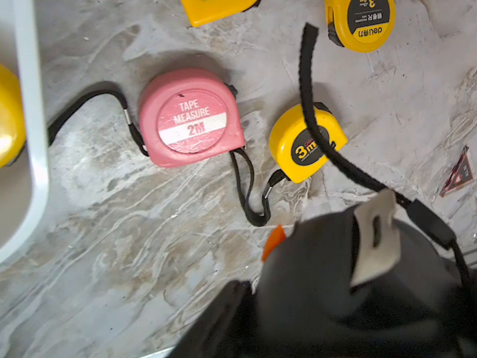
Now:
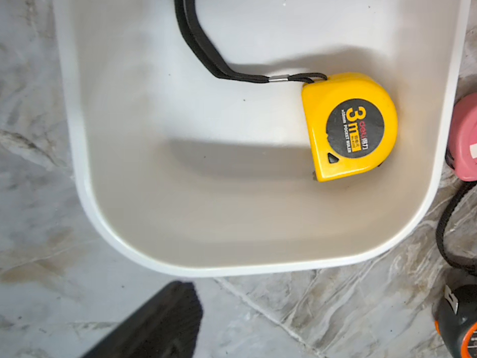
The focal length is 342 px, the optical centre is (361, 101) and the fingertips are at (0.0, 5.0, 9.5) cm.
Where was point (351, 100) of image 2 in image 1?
out of view
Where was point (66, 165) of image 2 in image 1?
out of view
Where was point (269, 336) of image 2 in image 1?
out of view
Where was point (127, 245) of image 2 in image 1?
out of view
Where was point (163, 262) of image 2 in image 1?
out of view
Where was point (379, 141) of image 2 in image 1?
out of view
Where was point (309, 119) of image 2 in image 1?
out of view
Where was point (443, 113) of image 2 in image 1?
[25, 97]
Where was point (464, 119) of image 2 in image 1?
[147, 104]
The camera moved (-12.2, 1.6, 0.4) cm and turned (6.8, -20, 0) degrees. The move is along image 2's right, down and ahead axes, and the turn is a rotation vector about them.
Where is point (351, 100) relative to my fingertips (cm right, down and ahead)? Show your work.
Match in image 1: out of view, so can't triangulate
Depth ≈ 19.8 cm
Right of the camera = (x − centre x) × depth ÷ focal length = (351 − 361) × 19.8 ÷ 342 = -0.6 cm
Down from the camera = (y − centre y) × depth ÷ focal length = (100 − 101) × 19.8 ÷ 342 = -0.1 cm
From the fingertips = (right, down, depth) − fingertips = (-0.6, -0.1, 19.8) − (0.0, 5.0, 9.5) = (-0.6, -5.1, 10.3) cm
Between the fingers? no
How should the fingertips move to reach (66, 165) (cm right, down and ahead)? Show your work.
Match in image 1: out of view, so can't triangulate
Depth ≈ 19.4 cm
Right of the camera ≈ -16.8 cm
Down from the camera ≈ 3.3 cm
From the fingertips = (right, down, depth) − fingertips = (-16.8, 3.3, 19.4) − (0.0, 5.0, 9.5) = (-16.8, -1.7, 9.9) cm
Between the fingers? no
